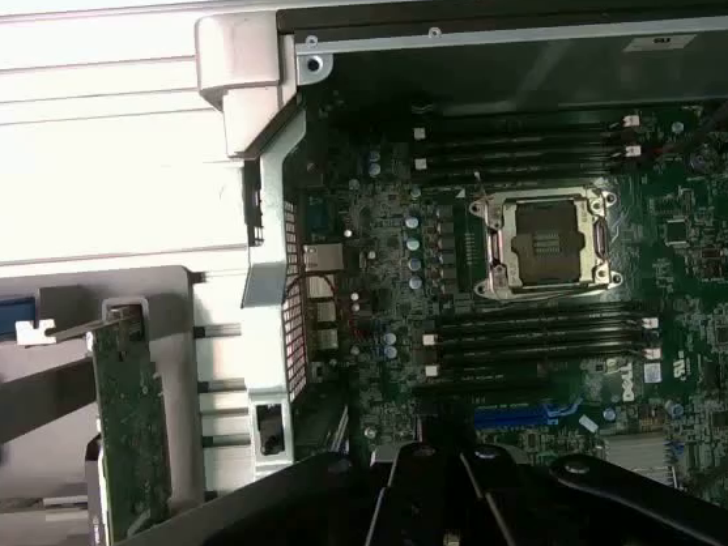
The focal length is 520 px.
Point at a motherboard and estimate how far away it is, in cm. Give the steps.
Location: (526, 278)
Opposite edges: (519, 115), (524, 450)
Size in pixels = sqrt((524 - 519)^2 + (450 - 115)^2) = 335 px
True size: about 23.1 cm
Depth = focal length * true size / size in pixels = 520 * 23.1 / 335 = 35.9 cm
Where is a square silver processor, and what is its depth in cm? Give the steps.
Location: (546, 233)
Opposite edges: (486, 247), (606, 239)
Size in pixels = sqrt((606 - 486)^2 + (247 - 239)^2) = 120 px
True size: about 8.3 cm
Depth = focal length * true size / size in pixels = 520 * 8.3 / 120 = 36.0 cm
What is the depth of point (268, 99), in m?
0.207
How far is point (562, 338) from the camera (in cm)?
35.2
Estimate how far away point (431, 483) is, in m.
0.091
